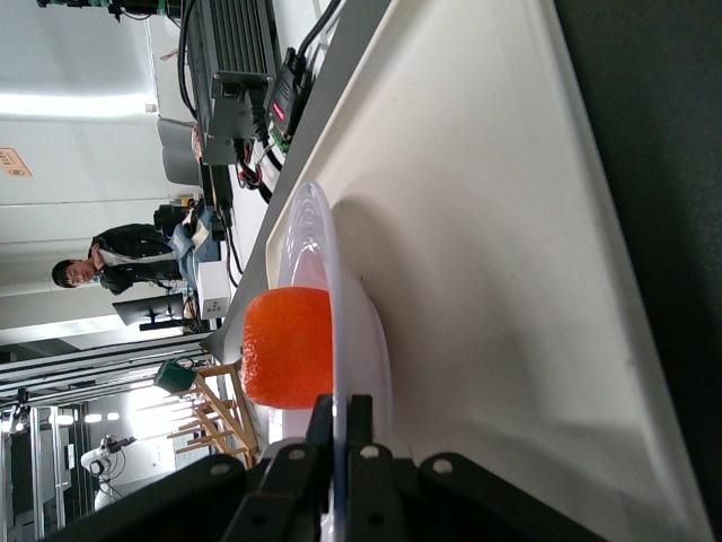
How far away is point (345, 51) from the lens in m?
0.23

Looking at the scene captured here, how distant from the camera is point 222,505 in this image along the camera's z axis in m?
0.11

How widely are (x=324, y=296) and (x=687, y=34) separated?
0.611 ft

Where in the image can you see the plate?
(320, 261)

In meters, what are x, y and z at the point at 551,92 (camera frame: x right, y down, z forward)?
(0.047, -0.046, 0.109)

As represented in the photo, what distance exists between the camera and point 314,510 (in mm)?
116

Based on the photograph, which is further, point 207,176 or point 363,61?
point 207,176

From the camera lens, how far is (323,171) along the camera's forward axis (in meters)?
0.27

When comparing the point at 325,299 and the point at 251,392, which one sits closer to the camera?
the point at 251,392

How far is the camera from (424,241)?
174 mm

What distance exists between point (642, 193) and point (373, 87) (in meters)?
0.14

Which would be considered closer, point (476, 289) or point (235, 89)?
point (476, 289)

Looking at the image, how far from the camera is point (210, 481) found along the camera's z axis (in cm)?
10.7

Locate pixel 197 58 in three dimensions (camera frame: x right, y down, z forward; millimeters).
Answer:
(-179, -230, 465)

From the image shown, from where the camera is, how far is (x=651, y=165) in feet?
0.30

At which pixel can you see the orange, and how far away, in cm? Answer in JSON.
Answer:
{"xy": [289, 344], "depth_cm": 21.4}

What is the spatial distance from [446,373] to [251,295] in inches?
20.40

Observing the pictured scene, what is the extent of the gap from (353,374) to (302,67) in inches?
9.65

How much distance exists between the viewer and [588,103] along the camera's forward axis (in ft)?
0.34
